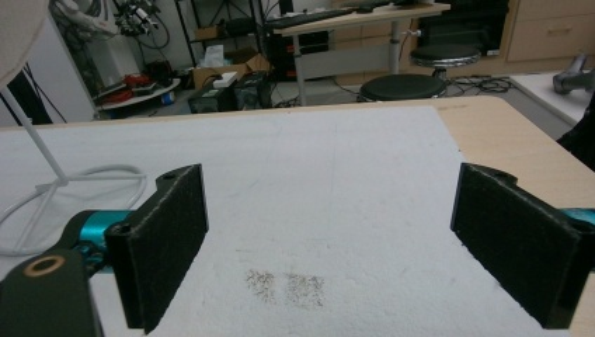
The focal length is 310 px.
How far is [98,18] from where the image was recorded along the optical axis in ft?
7.909

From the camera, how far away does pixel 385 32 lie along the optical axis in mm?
2299

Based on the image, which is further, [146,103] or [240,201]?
[146,103]

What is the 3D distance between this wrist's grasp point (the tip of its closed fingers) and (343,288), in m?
0.101

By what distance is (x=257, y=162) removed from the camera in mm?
334

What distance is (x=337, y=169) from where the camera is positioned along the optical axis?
30.0 centimetres

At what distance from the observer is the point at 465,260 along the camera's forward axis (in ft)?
0.627

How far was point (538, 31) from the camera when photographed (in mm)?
2189

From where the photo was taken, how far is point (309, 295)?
0.605 ft

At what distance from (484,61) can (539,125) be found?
91.7cm

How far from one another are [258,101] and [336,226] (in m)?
1.660

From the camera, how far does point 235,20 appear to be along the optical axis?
115.05 inches

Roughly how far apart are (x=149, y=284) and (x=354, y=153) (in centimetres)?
27.5

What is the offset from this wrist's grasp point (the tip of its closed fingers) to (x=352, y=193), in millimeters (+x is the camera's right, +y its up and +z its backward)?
(39, -15, -153)

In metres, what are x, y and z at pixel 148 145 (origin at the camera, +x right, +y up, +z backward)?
(-0.202, 0.031, -0.412)

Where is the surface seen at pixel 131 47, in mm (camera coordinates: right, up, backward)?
(-1656, 1206, -3018)

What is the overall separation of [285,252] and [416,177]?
13.8cm

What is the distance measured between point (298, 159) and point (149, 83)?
2.906 m

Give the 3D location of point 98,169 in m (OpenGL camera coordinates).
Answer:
(-0.236, -0.001, -0.360)

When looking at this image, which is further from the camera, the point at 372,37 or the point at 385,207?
the point at 372,37

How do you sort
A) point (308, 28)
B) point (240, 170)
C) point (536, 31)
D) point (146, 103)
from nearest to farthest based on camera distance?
point (240, 170)
point (308, 28)
point (536, 31)
point (146, 103)

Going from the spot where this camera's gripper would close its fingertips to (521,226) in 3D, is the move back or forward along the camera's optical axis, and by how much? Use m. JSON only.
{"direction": "back", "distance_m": 0.040}

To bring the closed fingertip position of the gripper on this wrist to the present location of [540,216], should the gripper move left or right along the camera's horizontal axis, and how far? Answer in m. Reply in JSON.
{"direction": "right", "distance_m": 0.045}

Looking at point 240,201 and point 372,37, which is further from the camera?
point 372,37

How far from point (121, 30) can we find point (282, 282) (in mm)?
3047

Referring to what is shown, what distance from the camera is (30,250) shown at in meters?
0.251

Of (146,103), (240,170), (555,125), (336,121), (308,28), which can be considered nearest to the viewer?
(240,170)
